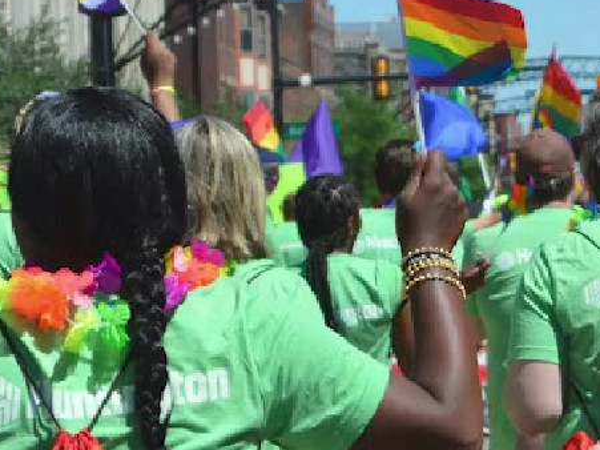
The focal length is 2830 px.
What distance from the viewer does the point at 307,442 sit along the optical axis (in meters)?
3.93

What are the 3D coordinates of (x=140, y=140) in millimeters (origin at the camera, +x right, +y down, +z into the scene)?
(-222, -118, 3972)

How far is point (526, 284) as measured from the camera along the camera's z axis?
22.5 feet

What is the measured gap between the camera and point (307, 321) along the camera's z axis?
3.97m

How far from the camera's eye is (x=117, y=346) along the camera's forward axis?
3875 millimetres

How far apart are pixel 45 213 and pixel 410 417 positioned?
0.59 m

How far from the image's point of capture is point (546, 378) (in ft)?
22.0

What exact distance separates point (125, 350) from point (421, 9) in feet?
7.97

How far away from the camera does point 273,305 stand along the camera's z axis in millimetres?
3988

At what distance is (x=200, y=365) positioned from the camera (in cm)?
389

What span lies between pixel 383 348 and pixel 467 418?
482cm

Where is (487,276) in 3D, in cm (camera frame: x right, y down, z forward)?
(60, 17, 911)

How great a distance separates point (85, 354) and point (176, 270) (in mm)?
228

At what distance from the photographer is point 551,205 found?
30.4ft

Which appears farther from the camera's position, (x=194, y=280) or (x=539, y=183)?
(x=539, y=183)

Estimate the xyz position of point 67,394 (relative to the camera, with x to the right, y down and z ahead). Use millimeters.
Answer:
(-314, 230, 3868)

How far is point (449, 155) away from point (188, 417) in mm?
1299

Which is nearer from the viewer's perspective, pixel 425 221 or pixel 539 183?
pixel 425 221

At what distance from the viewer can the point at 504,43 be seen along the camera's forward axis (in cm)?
615

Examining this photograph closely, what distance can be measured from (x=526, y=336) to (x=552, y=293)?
136 millimetres
